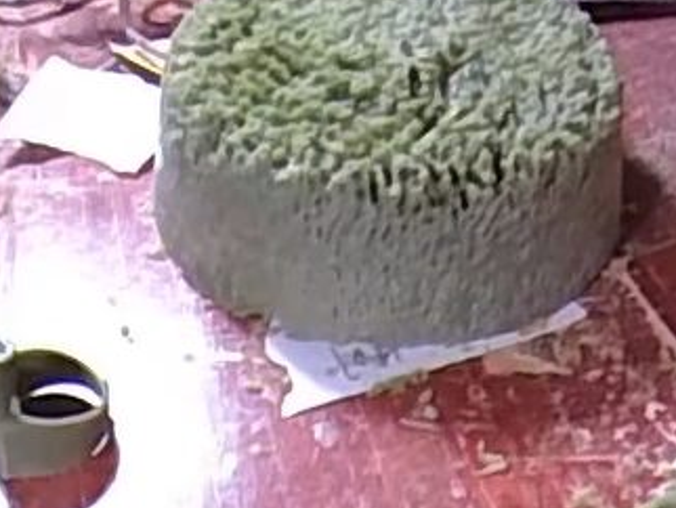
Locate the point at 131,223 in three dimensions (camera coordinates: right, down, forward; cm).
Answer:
(-5.0, -0.7, 29.7)

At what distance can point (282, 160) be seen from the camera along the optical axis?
0.818ft

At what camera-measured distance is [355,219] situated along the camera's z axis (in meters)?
0.247

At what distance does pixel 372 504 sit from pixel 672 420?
0.067 metres

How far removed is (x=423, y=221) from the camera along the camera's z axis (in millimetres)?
247

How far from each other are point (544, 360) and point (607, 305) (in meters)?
0.024

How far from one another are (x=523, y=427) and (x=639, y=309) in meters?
0.047

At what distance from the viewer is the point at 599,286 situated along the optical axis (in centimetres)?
28.1

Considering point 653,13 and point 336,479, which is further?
point 653,13

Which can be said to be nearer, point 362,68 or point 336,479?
point 336,479

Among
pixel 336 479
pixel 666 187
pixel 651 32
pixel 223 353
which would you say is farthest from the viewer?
pixel 651 32

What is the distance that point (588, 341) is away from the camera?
26.8 centimetres

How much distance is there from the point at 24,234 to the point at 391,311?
0.095m

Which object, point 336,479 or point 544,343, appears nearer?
point 336,479

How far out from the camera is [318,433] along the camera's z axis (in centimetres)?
24.8

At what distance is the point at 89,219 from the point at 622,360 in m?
0.132

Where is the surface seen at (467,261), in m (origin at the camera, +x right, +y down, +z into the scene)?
(0.027, 0.002, 0.254)

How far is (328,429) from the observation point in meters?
0.248

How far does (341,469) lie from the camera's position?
0.240 meters

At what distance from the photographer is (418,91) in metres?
0.262

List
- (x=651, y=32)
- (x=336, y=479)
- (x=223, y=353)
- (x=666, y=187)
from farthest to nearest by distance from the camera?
1. (x=651, y=32)
2. (x=666, y=187)
3. (x=223, y=353)
4. (x=336, y=479)

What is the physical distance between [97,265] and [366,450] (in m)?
0.085

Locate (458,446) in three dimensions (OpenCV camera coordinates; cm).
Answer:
(2.4, 3.9, 24.4)
